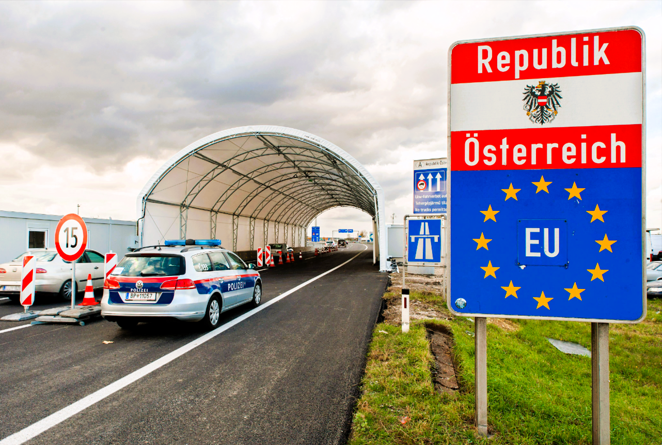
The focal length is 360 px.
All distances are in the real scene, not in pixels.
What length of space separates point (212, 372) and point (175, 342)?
1.82 metres

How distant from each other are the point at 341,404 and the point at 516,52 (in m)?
3.60

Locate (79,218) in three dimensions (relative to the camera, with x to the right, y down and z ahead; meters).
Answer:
(-5.40, -0.08, 7.73)

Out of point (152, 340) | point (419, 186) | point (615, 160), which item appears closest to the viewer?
point (615, 160)

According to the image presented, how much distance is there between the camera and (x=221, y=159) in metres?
21.7

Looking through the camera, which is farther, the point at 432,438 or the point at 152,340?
the point at 152,340

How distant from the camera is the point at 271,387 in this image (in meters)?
4.12

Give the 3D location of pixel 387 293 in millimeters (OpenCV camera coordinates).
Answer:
(1773, 2234, 11273)

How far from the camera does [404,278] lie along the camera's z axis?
738 cm

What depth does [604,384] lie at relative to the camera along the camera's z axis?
108 inches

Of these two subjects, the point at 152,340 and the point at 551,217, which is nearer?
the point at 551,217

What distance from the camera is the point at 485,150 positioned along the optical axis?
2.94 meters

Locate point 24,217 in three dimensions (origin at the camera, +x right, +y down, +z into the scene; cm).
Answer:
(-1304, -22, 1530)

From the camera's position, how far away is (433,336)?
21.1 ft

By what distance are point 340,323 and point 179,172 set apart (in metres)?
16.4

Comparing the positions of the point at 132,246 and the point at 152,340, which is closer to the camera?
the point at 152,340

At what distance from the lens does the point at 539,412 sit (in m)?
3.61

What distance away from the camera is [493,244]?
9.55ft

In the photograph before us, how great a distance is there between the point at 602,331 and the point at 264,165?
2409 cm

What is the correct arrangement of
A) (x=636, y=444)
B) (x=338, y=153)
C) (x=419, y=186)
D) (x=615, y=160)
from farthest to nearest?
1. (x=338, y=153)
2. (x=419, y=186)
3. (x=636, y=444)
4. (x=615, y=160)

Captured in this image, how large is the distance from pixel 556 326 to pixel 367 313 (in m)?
4.68

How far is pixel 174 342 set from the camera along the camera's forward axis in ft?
19.7

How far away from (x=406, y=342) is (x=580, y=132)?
397cm
